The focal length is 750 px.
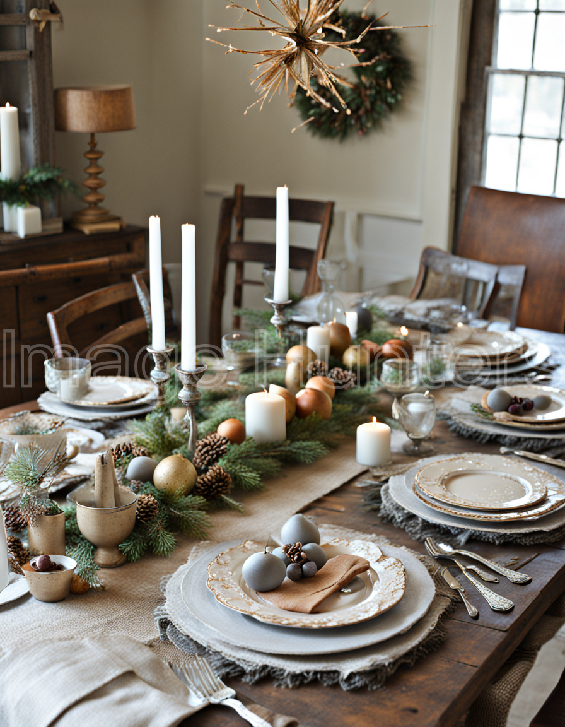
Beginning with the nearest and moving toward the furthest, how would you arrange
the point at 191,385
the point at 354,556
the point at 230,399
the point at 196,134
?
the point at 354,556 → the point at 191,385 → the point at 230,399 → the point at 196,134

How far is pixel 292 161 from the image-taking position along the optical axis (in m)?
3.84

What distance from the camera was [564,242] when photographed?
2.56 m

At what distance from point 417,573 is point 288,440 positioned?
49 cm

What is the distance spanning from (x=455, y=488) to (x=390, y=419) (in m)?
0.32

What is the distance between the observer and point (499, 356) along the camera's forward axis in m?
1.86

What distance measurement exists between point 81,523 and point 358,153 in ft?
9.67

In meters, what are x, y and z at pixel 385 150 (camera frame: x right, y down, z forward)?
(0.48, -1.00, 3.53)

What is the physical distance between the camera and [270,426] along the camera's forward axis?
138cm

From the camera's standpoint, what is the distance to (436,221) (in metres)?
3.45

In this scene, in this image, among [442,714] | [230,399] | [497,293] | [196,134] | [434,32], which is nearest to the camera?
[442,714]

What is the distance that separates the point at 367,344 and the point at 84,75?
2.34 meters

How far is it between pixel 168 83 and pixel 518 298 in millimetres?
2412

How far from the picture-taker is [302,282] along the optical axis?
3.87 metres

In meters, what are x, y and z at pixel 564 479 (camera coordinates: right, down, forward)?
(0.49, 0.20, 1.30)

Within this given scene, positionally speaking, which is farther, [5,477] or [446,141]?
[446,141]

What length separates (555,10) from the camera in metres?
3.02

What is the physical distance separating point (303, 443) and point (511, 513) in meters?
0.40

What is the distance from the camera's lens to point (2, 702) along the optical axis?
0.77m

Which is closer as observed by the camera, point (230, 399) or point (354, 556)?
point (354, 556)

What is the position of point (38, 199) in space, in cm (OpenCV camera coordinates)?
(-98, -66, 304)

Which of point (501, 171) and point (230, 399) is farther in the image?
point (501, 171)

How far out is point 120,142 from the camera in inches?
146
